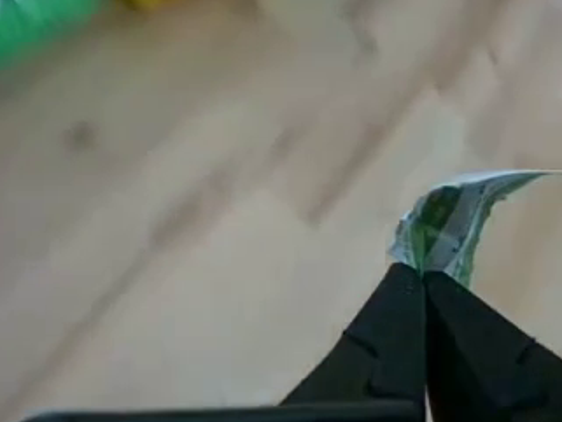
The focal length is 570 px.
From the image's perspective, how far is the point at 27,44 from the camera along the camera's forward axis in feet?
1.038

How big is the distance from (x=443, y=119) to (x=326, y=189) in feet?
0.384

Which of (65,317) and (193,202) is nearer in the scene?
(65,317)

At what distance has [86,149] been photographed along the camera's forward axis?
0.315 metres

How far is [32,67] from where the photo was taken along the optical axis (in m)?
0.324

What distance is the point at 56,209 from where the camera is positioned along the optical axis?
298 millimetres

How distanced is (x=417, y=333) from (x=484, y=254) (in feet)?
1.015

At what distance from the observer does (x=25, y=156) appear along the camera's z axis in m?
0.304

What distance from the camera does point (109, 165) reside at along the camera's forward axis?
1.034ft

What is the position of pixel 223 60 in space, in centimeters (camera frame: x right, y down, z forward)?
(-3.5, -9.4, 36.2)

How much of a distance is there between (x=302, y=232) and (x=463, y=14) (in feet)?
0.838

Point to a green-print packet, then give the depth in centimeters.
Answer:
(457,216), 11.5 centimeters

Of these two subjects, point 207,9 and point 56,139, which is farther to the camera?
point 207,9

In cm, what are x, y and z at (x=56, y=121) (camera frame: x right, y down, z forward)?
(-11.5, -4.7, 31.6)

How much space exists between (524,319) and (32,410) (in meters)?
0.276

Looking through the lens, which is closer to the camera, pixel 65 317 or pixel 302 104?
pixel 65 317

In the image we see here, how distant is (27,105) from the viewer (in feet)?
1.035

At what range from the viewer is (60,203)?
300 mm
